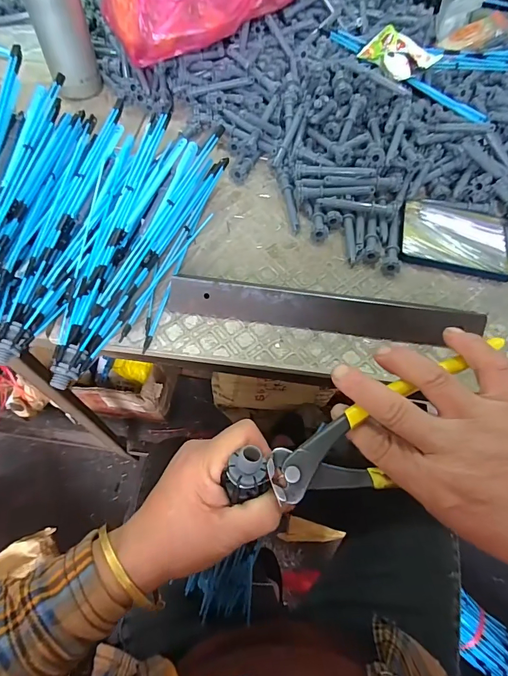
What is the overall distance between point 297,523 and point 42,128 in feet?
2.989

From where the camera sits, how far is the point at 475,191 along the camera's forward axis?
18.38 inches

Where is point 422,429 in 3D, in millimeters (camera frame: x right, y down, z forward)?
(91, 49, 205)

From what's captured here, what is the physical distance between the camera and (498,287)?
1.397 ft

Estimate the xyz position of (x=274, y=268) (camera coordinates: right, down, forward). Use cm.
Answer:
(2.3, -7.8, 42.7)

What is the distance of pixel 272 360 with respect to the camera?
1.222ft

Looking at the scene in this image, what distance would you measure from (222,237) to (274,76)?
0.863ft

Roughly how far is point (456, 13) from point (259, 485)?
740 mm

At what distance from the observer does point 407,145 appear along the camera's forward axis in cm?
48.0

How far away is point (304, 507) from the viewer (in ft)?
2.070

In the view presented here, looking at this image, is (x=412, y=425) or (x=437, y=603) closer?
(x=412, y=425)

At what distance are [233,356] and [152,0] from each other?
45.5cm

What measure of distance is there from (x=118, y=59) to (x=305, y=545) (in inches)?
42.33

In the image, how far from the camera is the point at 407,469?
0.692 feet

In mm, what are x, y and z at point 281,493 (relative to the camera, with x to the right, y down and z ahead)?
(17, 95, 231)

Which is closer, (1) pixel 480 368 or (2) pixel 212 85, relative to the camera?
(1) pixel 480 368

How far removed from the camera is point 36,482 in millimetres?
1005

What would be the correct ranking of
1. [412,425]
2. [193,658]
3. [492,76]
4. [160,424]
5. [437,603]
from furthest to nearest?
1. [160,424]
2. [492,76]
3. [437,603]
4. [193,658]
5. [412,425]

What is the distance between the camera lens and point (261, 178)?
501 millimetres

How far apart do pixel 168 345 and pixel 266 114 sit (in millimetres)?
351

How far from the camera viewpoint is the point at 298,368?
37.2cm

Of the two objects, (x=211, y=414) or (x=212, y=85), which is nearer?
(x=212, y=85)

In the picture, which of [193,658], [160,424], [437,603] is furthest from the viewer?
[160,424]
